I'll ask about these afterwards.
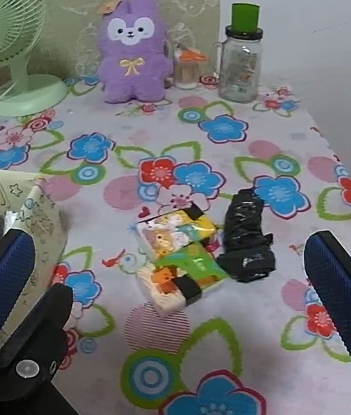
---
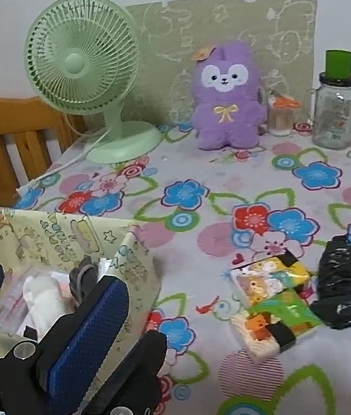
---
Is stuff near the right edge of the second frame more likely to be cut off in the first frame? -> no
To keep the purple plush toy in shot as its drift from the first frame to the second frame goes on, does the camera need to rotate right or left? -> right
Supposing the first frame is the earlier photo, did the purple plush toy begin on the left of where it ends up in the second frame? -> yes
